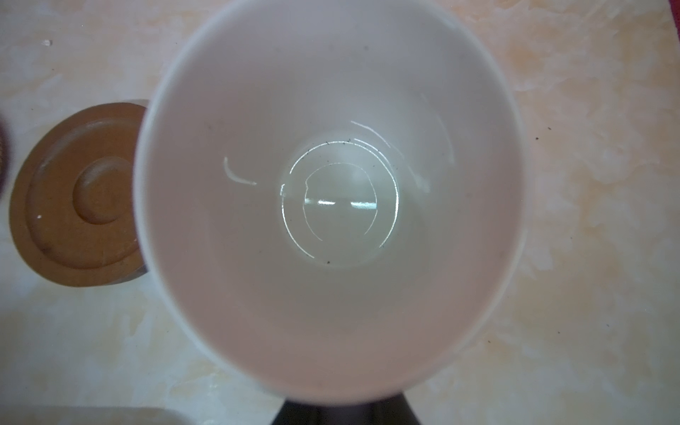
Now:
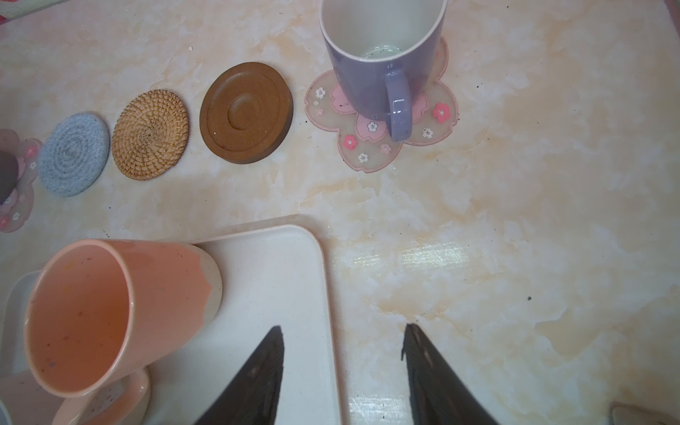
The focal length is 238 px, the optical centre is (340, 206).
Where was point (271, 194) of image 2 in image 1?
[121, 357]
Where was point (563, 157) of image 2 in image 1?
[587, 401]
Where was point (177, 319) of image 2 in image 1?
out of view
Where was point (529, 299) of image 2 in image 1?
out of view
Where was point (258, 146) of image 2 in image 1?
[113, 267]
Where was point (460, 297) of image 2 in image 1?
out of view
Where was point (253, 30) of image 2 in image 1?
[164, 48]
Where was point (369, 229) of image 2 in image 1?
out of view
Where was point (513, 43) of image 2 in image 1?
[537, 195]
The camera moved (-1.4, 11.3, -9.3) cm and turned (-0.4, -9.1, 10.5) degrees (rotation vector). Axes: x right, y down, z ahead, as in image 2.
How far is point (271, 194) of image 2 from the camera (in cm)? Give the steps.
In image 1: (121, 357)
Lens distortion: small, but non-square pixels can throw off triangulation
Estimated depth ≈ 25.1 cm
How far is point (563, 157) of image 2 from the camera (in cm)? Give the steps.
In image 1: (587, 401)
Lens distortion: small, but non-square pixels can throw off triangulation
Estimated depth ≈ 20.4 cm
